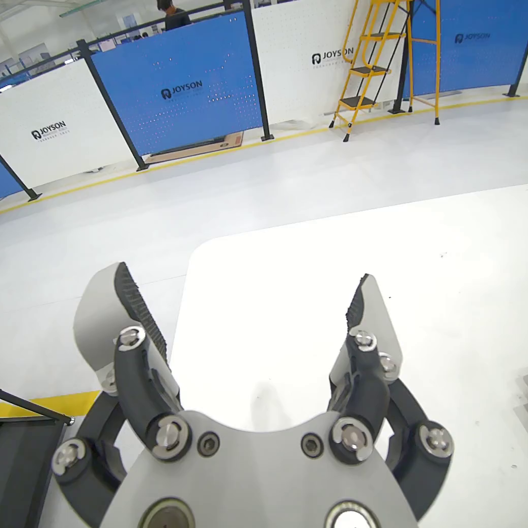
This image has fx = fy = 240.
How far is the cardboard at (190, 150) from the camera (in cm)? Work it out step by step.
Physical span ≈ 108.7 cm
Opposite edges: (146, 162), (242, 138)
Span in pixels = √((242 - 146)² + (162 - 138)²) = 99 px
Distance from the camera = focal length · physical span / span in pixels = 240 · 108.7 / 99 = 263.5 cm
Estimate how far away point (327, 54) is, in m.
2.039
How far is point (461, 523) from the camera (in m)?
0.159
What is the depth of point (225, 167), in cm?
230.0
